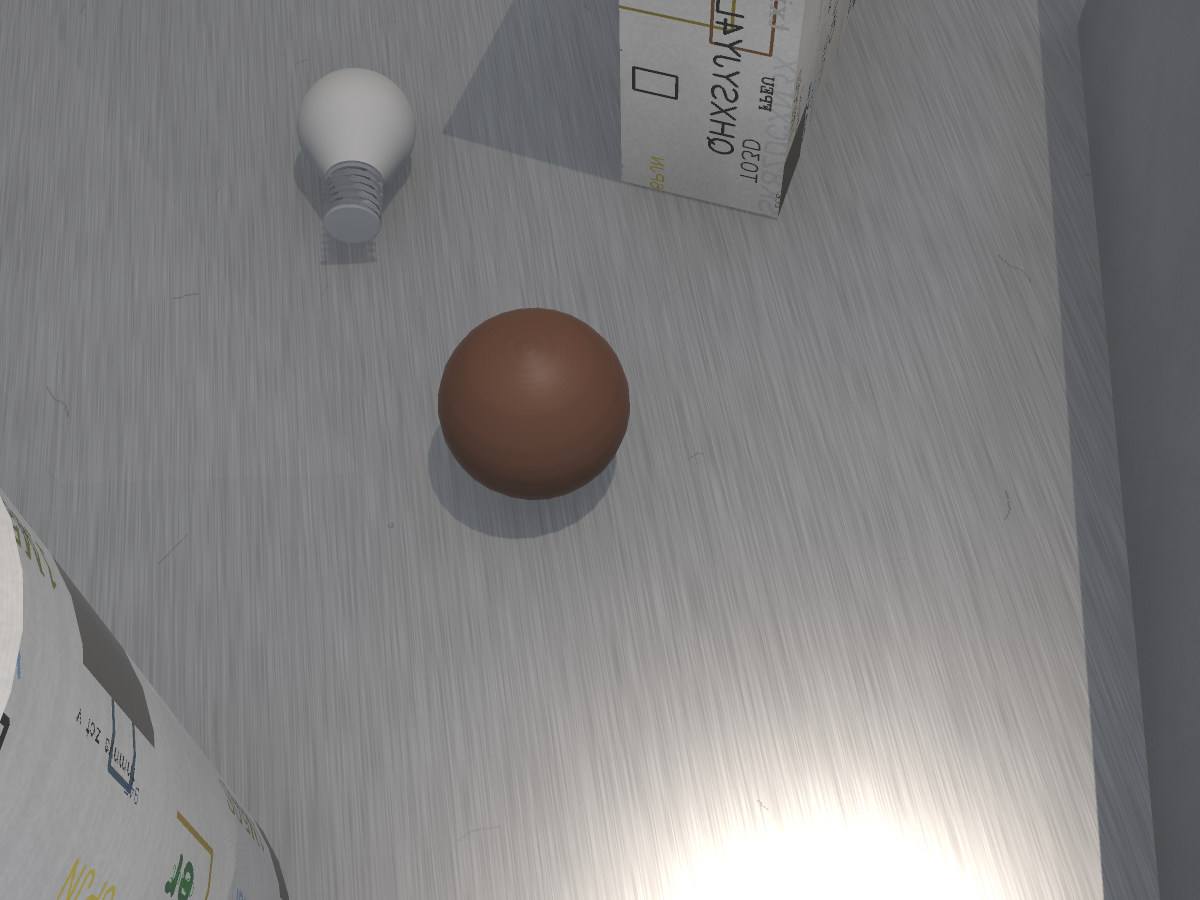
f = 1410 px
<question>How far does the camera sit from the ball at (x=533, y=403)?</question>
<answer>238 millimetres</answer>
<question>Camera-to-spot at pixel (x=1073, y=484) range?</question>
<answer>264 millimetres</answer>
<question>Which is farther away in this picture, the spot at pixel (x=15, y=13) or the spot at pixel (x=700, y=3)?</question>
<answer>The spot at pixel (x=15, y=13)</answer>
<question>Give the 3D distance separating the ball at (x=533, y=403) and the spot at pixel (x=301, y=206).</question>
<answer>96 millimetres</answer>
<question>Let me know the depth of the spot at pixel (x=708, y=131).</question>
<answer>284 millimetres</answer>
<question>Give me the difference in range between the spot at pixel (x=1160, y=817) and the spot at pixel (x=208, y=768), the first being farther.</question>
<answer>37 millimetres</answer>
